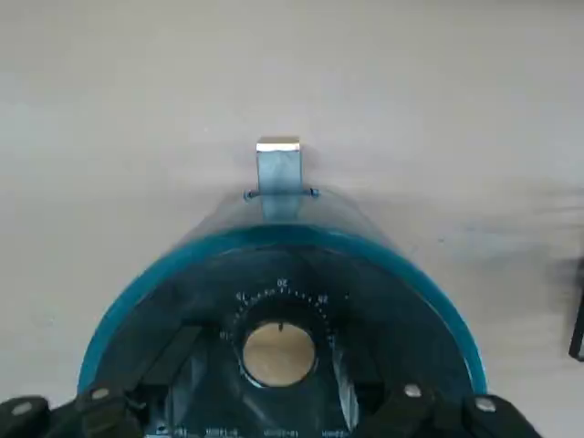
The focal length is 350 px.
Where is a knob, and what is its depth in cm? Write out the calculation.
Position in the image: (278, 354)
Opposite edges: (243, 354), (315, 354)
Size in the image = 315 − 243 = 72 px
True size ≈ 3.1 cm
Distance from the camera = focal length × true size / size in the image = 350 × 3.1 / 72 = 15.1 cm
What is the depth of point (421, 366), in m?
0.173
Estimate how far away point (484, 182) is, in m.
0.418
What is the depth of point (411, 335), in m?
0.171
